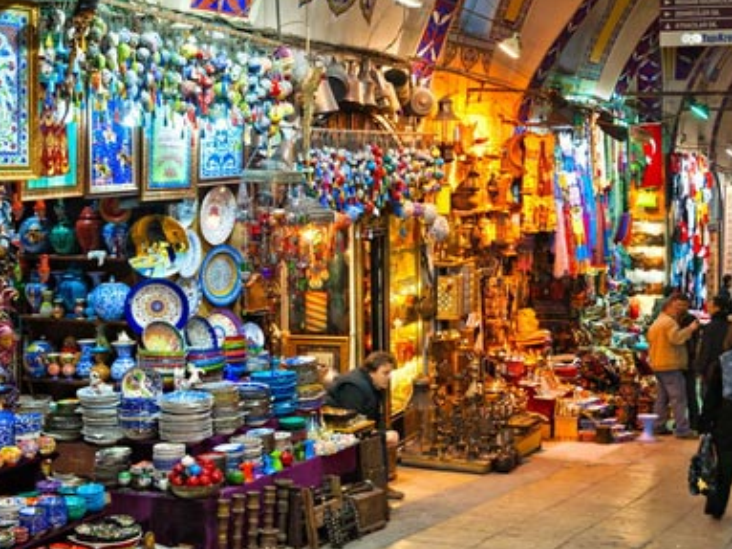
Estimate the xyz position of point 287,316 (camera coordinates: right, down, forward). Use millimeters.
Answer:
(-573, 314, 8950)

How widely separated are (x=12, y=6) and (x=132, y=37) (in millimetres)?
588

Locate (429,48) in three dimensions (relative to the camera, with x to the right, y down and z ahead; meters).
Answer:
(0.54, -1.90, 9.83)

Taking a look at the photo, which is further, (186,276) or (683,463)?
(683,463)

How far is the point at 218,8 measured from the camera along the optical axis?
7342mm

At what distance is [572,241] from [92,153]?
6876mm

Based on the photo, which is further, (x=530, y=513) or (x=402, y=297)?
(x=402, y=297)

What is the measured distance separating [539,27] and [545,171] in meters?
1.45

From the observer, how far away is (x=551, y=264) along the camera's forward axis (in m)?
12.6

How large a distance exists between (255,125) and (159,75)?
40.0 inches

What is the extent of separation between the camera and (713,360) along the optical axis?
7.26 meters

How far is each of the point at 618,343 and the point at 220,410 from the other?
641cm

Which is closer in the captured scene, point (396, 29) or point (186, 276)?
point (186, 276)

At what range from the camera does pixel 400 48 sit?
30.6 feet

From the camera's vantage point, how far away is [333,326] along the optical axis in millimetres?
8988

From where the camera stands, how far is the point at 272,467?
261 inches

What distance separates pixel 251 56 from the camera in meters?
6.86

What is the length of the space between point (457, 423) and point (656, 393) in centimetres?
270

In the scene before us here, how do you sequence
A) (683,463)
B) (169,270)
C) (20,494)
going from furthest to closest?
(683,463) > (169,270) > (20,494)

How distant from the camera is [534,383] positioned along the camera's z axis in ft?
35.0

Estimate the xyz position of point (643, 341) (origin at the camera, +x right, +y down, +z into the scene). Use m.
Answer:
(3.02, 0.73, 12.52)

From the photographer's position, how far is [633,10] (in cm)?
1347

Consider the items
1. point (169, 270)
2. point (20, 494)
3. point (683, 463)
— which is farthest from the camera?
point (683, 463)
